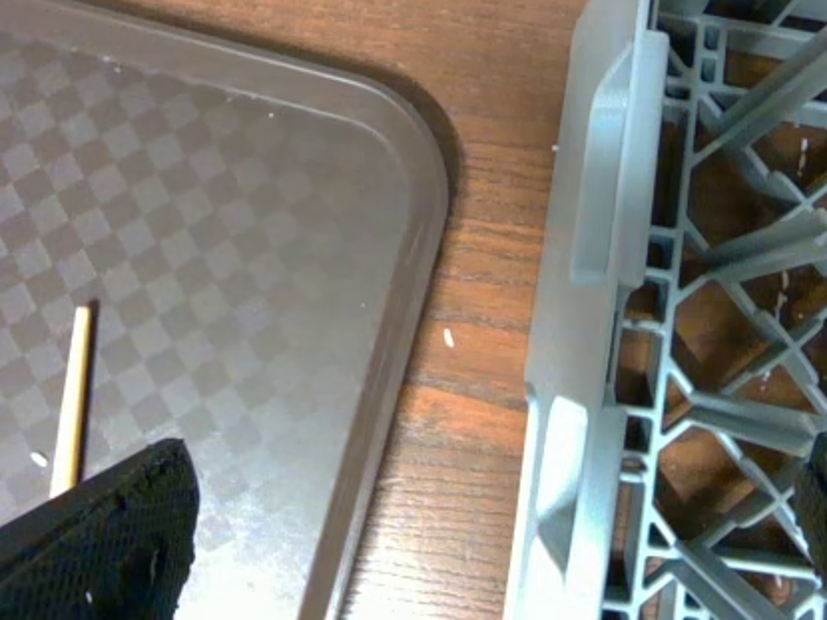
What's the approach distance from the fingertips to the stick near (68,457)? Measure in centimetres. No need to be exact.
11

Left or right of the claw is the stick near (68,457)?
left

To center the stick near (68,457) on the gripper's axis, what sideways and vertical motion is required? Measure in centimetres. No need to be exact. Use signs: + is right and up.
[-15, -9]

